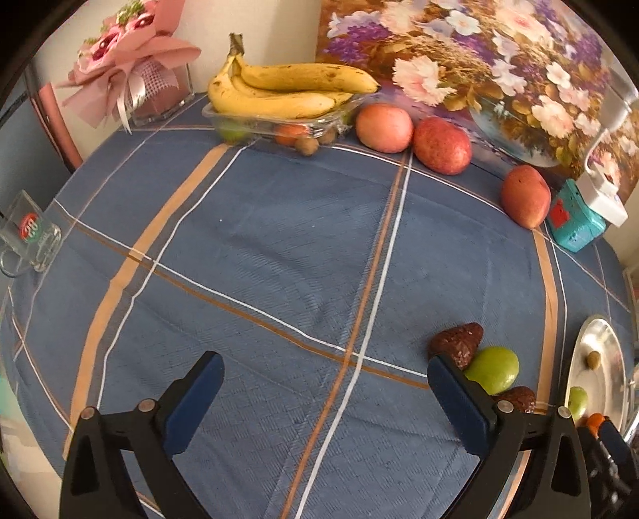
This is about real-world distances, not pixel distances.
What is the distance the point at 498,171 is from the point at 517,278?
0.606ft

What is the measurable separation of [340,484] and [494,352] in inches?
5.61

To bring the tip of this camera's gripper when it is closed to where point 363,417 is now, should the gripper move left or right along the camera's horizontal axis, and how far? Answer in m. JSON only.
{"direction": "right", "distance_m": 0.027}

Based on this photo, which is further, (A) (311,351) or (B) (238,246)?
(B) (238,246)

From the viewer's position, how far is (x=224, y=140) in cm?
26.0

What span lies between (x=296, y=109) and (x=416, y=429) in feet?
1.001

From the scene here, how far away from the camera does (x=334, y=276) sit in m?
0.190

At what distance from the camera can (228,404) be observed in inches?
5.69

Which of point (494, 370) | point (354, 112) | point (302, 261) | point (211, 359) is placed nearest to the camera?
point (211, 359)

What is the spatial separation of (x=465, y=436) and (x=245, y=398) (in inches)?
5.33

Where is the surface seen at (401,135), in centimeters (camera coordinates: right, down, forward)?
(8.9, -16.6, 23.6)

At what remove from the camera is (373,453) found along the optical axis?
135 mm

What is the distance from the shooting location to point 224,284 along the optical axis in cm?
18.3

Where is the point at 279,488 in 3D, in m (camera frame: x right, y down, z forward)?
(-0.029, 0.140, 0.120)

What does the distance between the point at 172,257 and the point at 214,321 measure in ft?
0.255

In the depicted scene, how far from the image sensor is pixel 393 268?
19.6 centimetres

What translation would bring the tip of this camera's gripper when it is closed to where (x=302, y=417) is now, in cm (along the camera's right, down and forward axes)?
(-1.4, 5.6, 1.4)

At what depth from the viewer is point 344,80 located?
7.69 inches

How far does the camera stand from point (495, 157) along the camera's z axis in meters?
0.253

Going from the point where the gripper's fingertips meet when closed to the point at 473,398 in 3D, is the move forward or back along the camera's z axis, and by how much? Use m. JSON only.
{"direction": "back", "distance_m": 0.063}

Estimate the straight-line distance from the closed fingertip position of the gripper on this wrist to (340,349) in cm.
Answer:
4.0

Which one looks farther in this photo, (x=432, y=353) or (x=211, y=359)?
(x=432, y=353)

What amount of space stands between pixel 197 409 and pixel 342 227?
0.177 meters

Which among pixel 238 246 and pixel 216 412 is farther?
pixel 238 246

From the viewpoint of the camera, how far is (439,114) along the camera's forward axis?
0.245m

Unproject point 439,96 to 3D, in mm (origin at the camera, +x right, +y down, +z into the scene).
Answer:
(151, -239, 225)

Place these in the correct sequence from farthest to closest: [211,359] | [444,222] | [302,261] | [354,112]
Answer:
[354,112] > [444,222] > [302,261] > [211,359]
